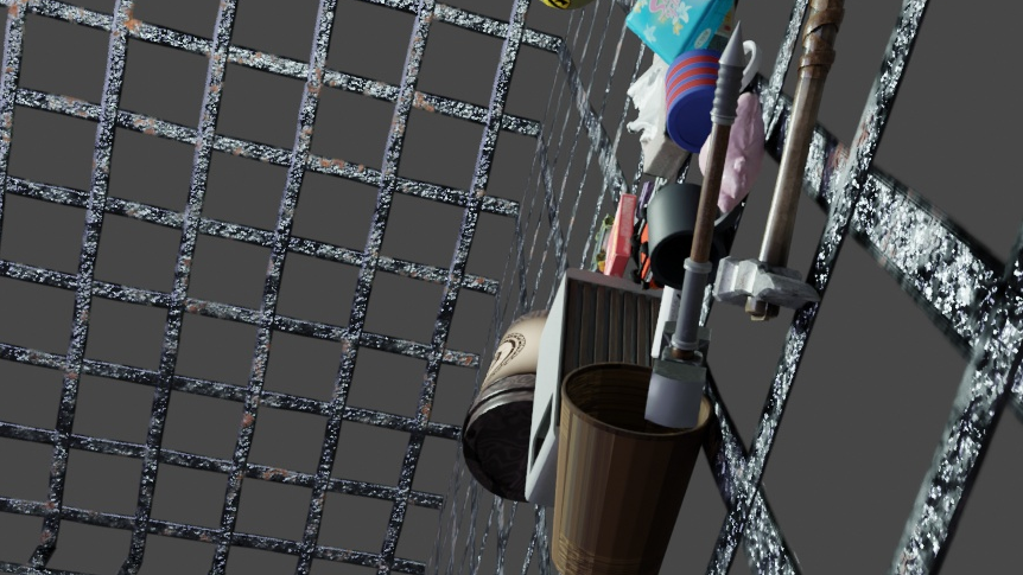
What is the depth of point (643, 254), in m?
1.163
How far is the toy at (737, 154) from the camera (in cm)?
96.2
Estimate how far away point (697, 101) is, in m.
1.024
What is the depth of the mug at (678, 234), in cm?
102.0
